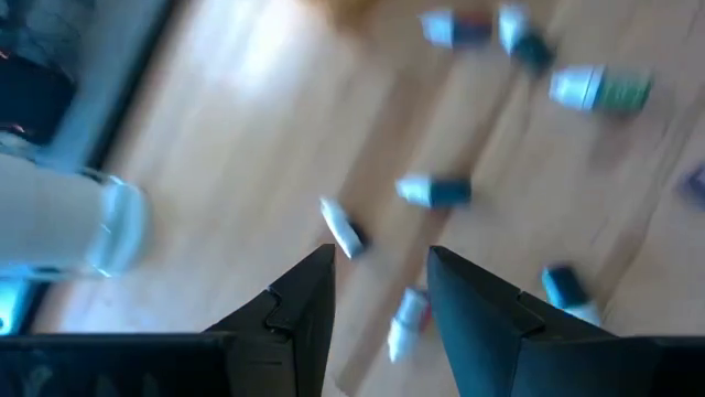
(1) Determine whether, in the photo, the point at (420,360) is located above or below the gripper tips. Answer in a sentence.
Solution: In the photo, the point at (420,360) is below the gripper tips.
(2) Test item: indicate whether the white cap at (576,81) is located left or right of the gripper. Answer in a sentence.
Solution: The white cap at (576,81) is positioned to the gripper's right.
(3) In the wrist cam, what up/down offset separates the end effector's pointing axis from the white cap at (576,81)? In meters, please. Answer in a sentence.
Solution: The gripper's vertical error to the white cap at (576,81), expressed in its own frame, is 0.051 m up.
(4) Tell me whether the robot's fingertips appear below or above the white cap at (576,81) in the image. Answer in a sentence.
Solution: In the image, the robot's fingertips are below the white cap at (576,81).
